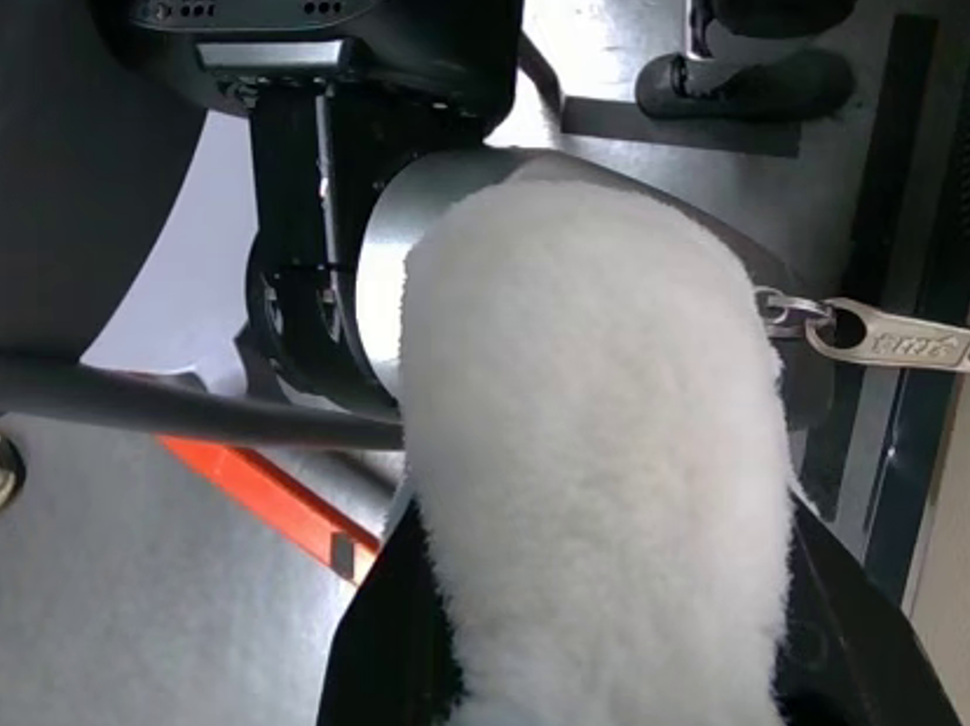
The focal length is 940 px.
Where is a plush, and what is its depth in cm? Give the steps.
Location: (603, 467)
Edge pixels: (429, 542), (785, 556)
Apparent size = sqrt((785 - 429)^2 + (556 - 542)^2) = 356 px
Real size ≈ 2.5 cm
Distance = focal length * real size / apparent size = 940 * 2.5 / 356 = 6.6 cm
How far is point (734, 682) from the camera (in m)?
0.061
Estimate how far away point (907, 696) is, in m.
0.063
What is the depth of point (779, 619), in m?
0.064
